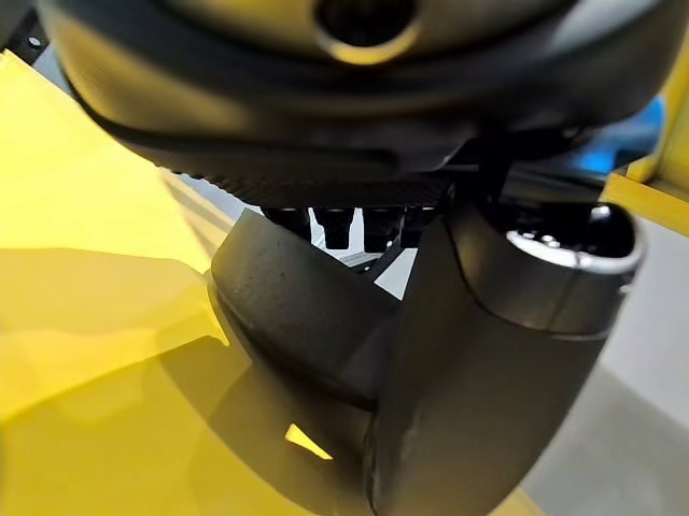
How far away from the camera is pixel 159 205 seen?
15.5cm

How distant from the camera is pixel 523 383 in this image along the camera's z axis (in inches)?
2.43

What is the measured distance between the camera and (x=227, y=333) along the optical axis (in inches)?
4.43

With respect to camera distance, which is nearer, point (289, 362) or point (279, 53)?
point (279, 53)

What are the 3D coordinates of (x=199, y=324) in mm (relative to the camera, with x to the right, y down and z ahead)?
(-53, 18, 109)

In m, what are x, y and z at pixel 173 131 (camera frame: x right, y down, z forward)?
(-0.031, -0.023, 0.055)

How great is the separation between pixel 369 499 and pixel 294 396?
3.8cm

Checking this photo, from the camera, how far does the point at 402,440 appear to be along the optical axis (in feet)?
0.237

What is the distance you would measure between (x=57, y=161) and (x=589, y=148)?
0.178 metres

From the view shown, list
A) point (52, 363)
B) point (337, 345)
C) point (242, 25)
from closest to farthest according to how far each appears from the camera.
1. point (242, 25)
2. point (52, 363)
3. point (337, 345)

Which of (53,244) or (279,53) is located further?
(53,244)

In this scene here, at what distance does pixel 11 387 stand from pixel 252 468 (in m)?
0.057

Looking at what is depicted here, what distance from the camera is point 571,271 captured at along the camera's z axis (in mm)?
53

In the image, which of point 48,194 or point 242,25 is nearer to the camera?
point 242,25

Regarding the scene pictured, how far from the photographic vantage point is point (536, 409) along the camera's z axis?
63 millimetres

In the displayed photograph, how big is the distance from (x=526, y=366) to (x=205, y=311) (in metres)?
0.100

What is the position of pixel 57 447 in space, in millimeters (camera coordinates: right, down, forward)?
(-62, 36, 66)

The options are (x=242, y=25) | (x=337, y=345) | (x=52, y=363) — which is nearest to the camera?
(x=242, y=25)

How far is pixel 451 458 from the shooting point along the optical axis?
71 mm

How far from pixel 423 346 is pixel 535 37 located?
54mm

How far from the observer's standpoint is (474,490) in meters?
0.074

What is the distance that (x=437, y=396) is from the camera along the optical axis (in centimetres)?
6.6

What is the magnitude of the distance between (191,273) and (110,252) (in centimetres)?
2.7
